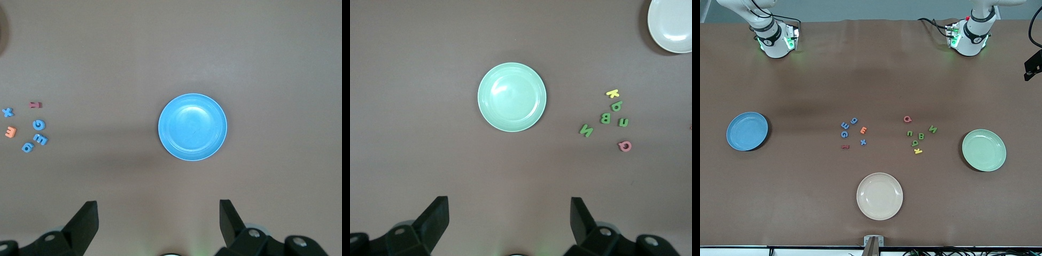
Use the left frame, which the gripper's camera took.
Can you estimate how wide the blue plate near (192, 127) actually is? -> 200 millimeters.
